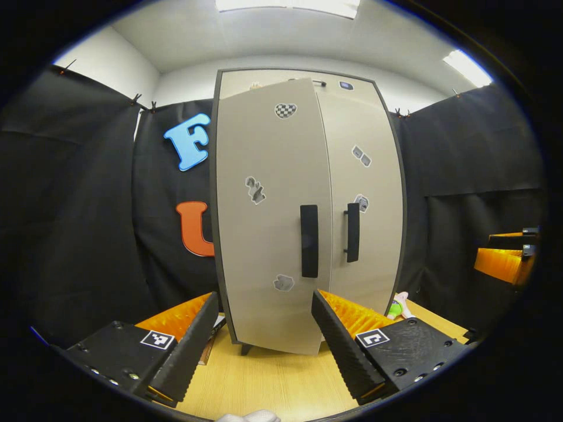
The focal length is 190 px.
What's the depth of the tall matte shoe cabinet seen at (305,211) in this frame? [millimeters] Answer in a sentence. The tall matte shoe cabinet seen at (305,211) sits 335 mm from the camera.
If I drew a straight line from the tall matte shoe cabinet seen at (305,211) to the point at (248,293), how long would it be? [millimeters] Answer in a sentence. The distance of the tall matte shoe cabinet seen at (305,211) from the point at (248,293) is about 255 mm.
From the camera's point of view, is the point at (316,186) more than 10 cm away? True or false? True.
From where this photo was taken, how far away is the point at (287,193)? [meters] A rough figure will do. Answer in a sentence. Measured from the camera, the point at (287,193) is 0.35 m away.
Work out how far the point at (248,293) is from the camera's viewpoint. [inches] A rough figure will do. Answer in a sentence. Looking through the camera, the point at (248,293) is about 15 in away.
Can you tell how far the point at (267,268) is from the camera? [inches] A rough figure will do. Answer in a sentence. The depth of the point at (267,268) is 15 in.
